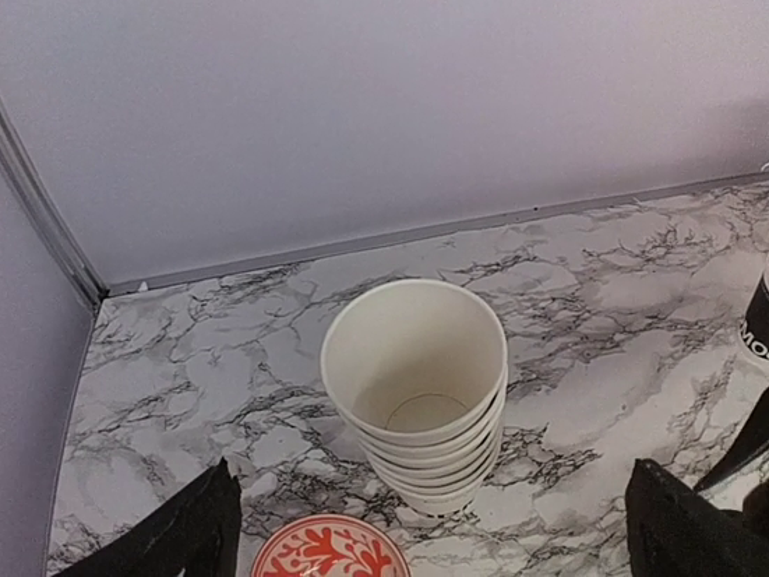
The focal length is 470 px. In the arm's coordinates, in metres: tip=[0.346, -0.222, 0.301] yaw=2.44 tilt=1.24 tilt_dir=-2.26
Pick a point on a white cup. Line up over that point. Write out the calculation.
White cup: pixel (413, 368)
Going straight down, the gripper lands: below the image
Offset right in the image ≈ -0.016 m
Offset up in the image ≈ 0.127 m
Image right, in the arm's axes = (cos(yaw), sin(yaw)) = (cos(2.44), sin(2.44)) = (-0.764, 0.645)
Image up, in the arm's axes = (-sin(yaw), cos(yaw)) = (-0.645, -0.764)
Move = offset right × image right + offset up × image up = -0.016 × (-0.764, 0.645) + 0.127 × (-0.645, -0.764) = (-0.070, -0.107) m
Goal = tip + move = (0.346, -0.222) + (-0.070, -0.107) = (0.276, -0.329) m
Distance to move = √((-0.070)² + (-0.107)²) = 0.128 m
Lined up to begin with (within 0.02 m)? 0.128 ≥ 0.02, so no
